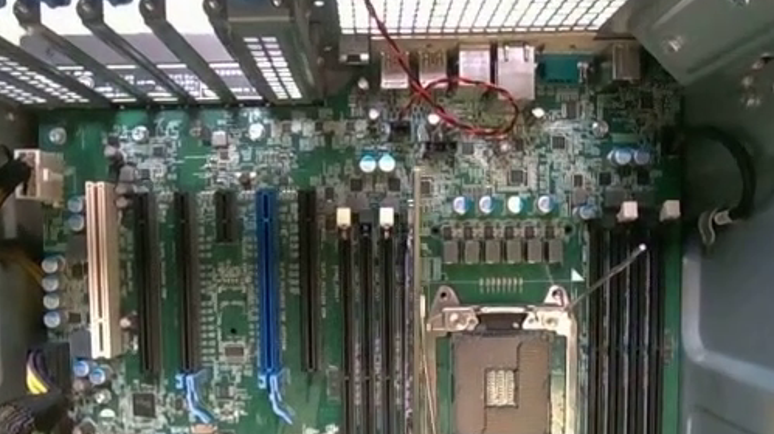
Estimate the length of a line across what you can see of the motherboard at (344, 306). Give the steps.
Physical size ≈ 31.8 cm
Edge pixels: (43, 311), (677, 302)
Size in the image = √((677 - 43)² + (311 - 302)²) = 634 px
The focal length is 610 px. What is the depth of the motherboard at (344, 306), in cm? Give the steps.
Depth = focal length · physical size / size in the image = 610 · 31.8 / 634 = 30.6 cm
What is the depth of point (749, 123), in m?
0.25
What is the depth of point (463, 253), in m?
0.30
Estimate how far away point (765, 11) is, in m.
0.18
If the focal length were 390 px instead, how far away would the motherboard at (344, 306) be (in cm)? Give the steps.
Depth = focal length · physical size / size in the image = 390 · 31.8 / 634 = 19.6 cm
